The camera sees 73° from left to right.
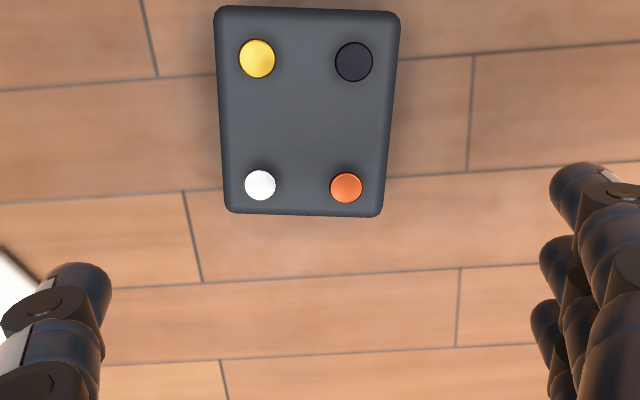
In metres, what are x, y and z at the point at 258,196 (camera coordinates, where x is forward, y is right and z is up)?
(0.252, -0.036, 0.002)

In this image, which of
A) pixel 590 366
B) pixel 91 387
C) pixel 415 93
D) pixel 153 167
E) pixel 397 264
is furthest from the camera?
pixel 397 264

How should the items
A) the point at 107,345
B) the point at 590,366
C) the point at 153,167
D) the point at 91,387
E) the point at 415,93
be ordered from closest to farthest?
the point at 590,366, the point at 91,387, the point at 415,93, the point at 153,167, the point at 107,345

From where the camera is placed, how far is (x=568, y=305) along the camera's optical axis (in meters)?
0.11

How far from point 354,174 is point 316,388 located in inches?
9.26

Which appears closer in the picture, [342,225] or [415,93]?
[415,93]

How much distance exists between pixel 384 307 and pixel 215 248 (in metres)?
0.14

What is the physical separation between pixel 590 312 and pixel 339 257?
9.58 inches

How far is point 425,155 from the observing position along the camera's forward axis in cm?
30.1

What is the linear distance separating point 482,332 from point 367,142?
0.708 feet

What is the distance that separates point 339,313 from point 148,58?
237mm

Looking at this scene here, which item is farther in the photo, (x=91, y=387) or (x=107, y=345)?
(x=107, y=345)

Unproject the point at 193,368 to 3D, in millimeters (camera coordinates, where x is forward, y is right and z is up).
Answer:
(382, -112, -149)

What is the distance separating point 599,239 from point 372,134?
6.58 inches

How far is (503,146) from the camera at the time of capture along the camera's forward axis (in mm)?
298

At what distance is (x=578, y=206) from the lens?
0.10 metres

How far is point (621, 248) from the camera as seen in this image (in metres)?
0.08

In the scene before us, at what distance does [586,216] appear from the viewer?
98 millimetres

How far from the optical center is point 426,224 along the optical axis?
32.3 cm

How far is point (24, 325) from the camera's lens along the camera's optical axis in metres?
0.10

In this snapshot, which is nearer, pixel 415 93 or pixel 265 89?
pixel 265 89

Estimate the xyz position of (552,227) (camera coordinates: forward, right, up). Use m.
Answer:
(0.323, 0.174, -0.021)

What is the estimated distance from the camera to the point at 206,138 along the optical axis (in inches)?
11.72
